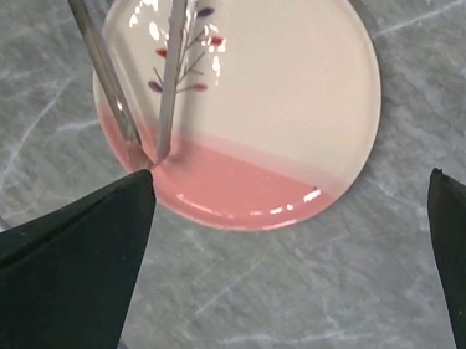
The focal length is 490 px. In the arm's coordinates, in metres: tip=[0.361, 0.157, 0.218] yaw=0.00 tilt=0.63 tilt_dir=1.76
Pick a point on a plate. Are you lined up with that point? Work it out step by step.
Plate: at (277, 112)
Where the gripper would land if lowered straight down: (339, 76)
Gap right in the image ≈ -0.044 m
Gap up in the image ≈ -0.027 m
Image right, in the arm's axes = (cos(yaw), sin(yaw)) = (cos(0.00), sin(0.00)) = (1.000, 0.000)
Image up, in the arm's axes = (-sin(yaw), cos(yaw)) = (0.000, 1.000)
Move = gap right × image right + gap up × image up = -0.044 × (1.000, 0.000) + (-0.027) × (0.000, 1.000) = (-0.044, -0.027) m
Goal = tip + move = (0.361, 0.157) + (-0.044, -0.027) = (0.317, 0.130) m
Length of the move = √((-0.044)² + (-0.027)²) = 0.052 m
Lined up (within 0.02 m)? 0.052 ≥ 0.02, so no
